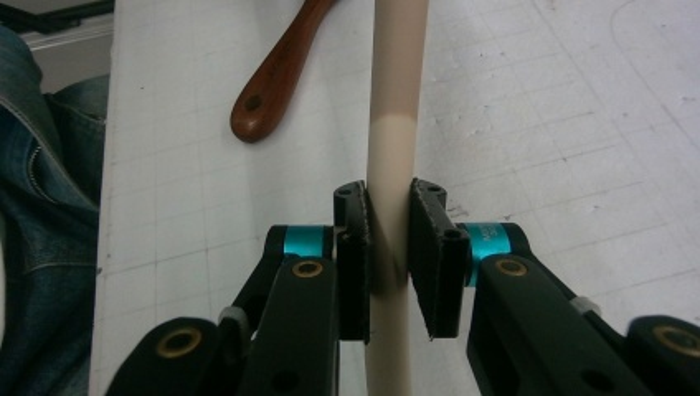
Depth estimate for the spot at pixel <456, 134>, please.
0.17 m
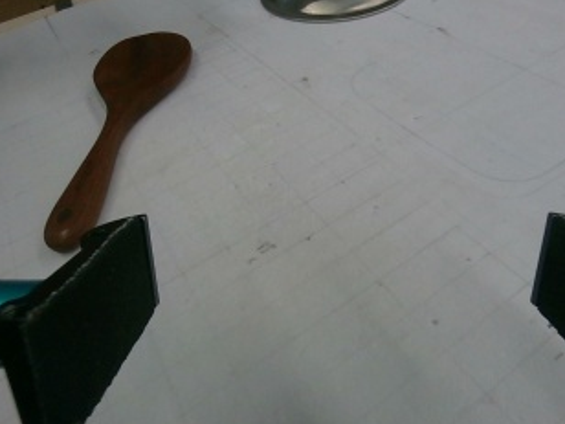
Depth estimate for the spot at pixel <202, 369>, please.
0.16 m
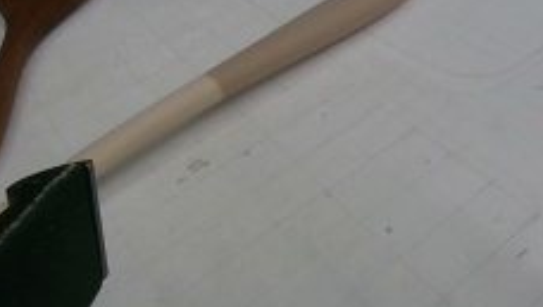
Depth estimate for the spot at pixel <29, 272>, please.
0.07 m
